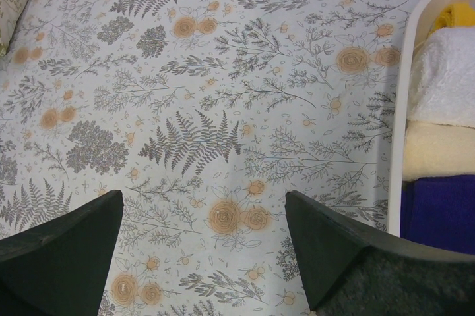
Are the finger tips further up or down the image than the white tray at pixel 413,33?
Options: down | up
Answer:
down
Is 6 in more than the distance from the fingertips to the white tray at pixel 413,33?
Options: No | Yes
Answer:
No
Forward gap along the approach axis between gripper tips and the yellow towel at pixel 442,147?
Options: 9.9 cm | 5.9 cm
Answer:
9.9 cm
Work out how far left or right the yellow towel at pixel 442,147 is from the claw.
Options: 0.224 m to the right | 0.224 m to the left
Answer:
0.224 m to the right
